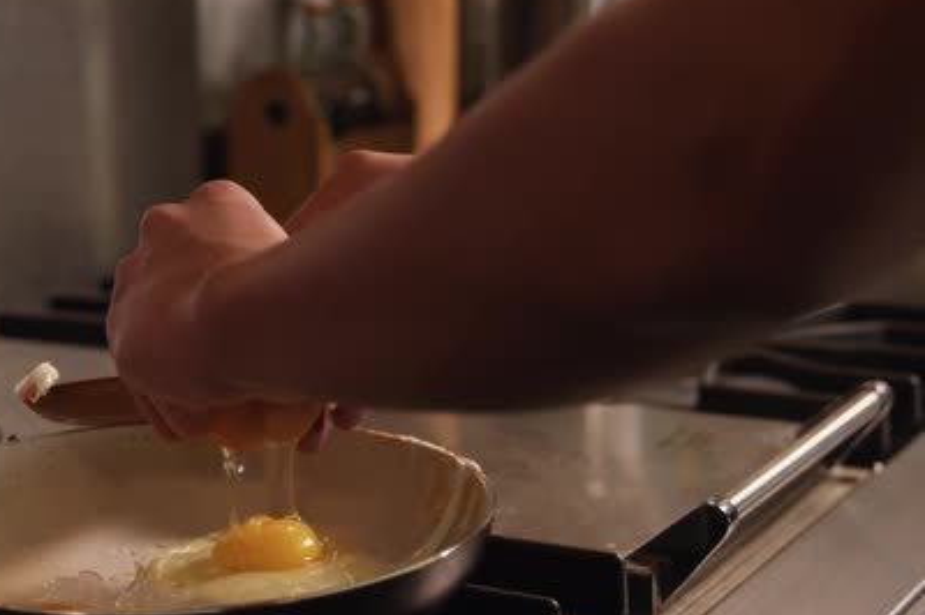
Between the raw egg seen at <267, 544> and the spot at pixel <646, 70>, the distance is 0.35 meters.
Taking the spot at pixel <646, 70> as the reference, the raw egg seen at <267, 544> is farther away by 0.30 meters.
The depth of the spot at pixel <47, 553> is 1.20 meters.
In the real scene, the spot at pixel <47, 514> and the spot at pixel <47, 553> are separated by 0.02 meters, point to point.
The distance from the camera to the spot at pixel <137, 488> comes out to 1.23 meters.
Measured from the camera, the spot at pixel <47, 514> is 1.21 meters away.
